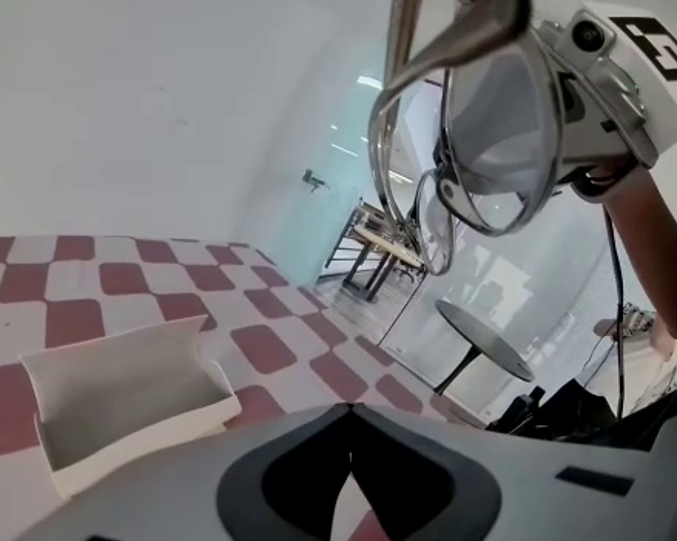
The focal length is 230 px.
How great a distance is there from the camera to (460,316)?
1376 millimetres

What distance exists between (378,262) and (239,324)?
329.3cm

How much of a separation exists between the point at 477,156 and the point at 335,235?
211.7cm

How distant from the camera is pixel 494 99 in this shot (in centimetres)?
7.0

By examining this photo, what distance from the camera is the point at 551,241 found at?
56.78 inches

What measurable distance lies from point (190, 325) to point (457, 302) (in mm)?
1980

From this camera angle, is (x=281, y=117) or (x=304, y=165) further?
(x=304, y=165)

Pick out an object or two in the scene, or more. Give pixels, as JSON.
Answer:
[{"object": "open glasses case", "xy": [127, 396]}]

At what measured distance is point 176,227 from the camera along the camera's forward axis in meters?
0.95

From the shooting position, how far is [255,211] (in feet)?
4.25

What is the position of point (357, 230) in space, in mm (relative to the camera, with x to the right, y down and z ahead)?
(225, -495, 2843)

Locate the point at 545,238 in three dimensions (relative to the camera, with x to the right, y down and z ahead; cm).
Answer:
(161.5, -28.7, 146.3)

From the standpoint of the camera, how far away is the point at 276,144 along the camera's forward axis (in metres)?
1.15

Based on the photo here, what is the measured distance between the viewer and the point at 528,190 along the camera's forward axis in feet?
0.26

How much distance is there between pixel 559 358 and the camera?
141.6cm

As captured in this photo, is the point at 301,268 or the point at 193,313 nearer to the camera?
the point at 193,313

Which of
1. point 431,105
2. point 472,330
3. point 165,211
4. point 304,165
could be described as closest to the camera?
point 165,211

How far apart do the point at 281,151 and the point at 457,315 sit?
141.8 centimetres
